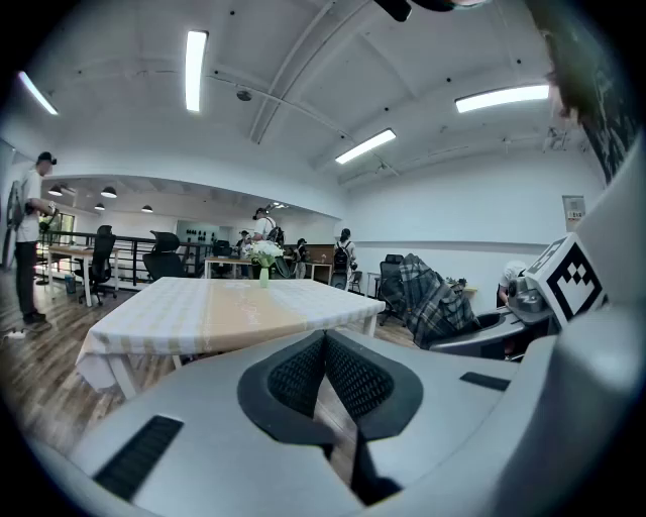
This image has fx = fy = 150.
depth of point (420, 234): 2.75 metres
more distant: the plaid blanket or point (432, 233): point (432, 233)
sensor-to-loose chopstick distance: not visible
